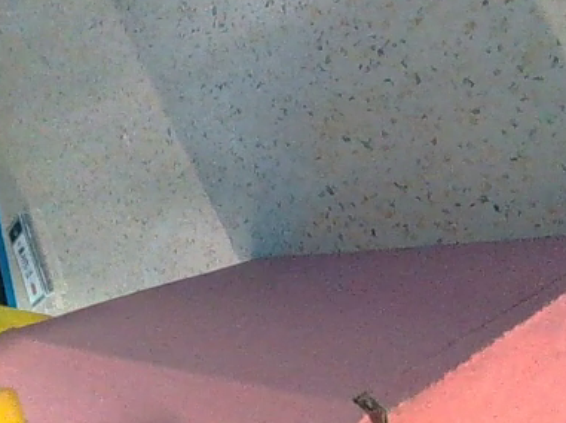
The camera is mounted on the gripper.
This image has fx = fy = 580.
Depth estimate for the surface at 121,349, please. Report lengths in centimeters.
About 16.2 centimeters
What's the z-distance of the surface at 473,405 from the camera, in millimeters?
About 104 millimeters
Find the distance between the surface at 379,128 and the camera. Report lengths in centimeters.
About 23.8 centimeters
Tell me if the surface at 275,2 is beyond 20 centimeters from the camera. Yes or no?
Yes
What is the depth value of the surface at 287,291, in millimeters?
About 200 millimeters
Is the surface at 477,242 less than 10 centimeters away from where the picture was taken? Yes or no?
No
